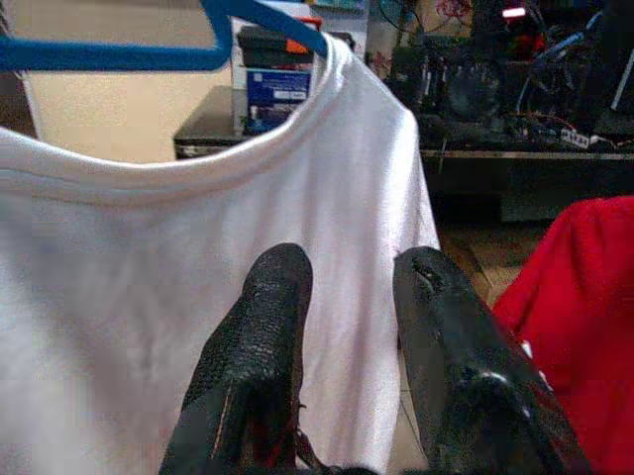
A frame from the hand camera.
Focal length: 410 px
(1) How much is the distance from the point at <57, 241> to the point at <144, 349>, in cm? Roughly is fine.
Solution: I'd say 6cm.
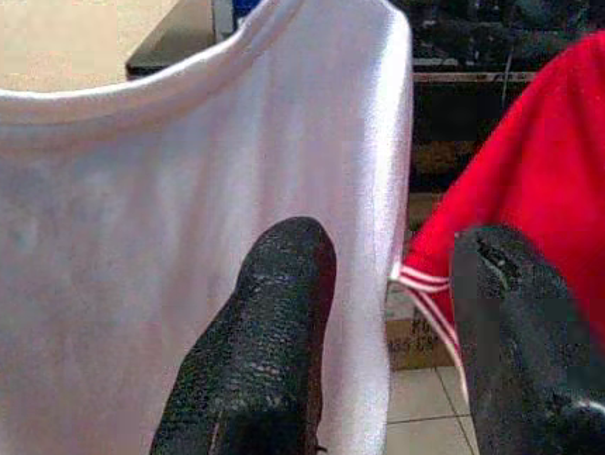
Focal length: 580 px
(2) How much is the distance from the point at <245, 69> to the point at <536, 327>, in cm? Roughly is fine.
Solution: I'd say 18cm.
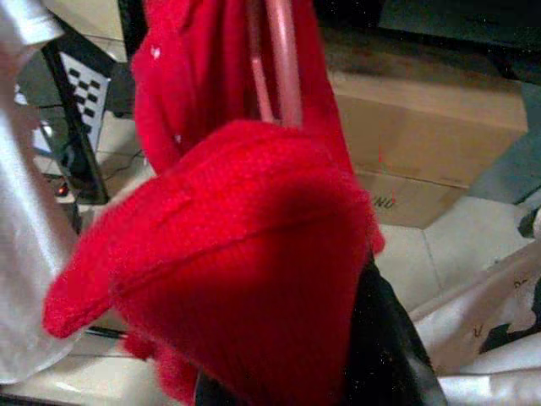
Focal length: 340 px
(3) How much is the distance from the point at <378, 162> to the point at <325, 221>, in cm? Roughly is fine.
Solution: I'd say 77cm.
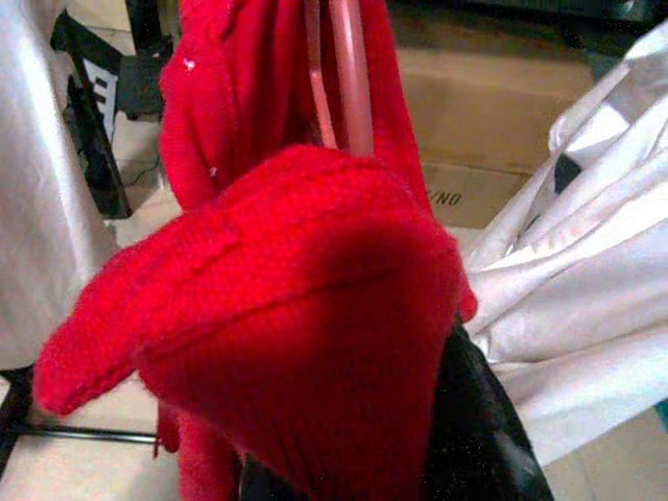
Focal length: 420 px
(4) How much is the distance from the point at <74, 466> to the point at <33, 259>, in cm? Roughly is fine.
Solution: I'd say 42cm.
